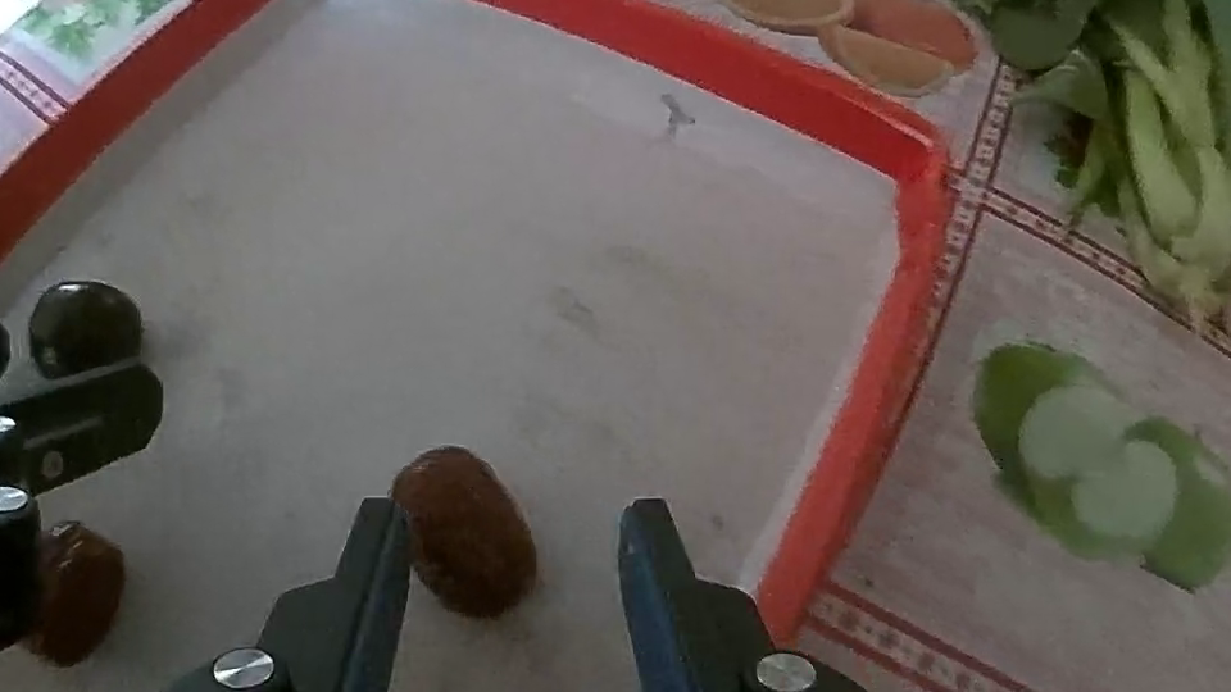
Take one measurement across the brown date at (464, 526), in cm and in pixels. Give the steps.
True size ≈ 3.3 cm
Edge pixels: (438, 448), (495, 619)
Size in pixels = √((495 − 438)² + (619 − 448)²) = 180 px
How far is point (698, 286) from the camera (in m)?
0.172
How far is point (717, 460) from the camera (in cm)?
15.1
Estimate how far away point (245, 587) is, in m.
0.143
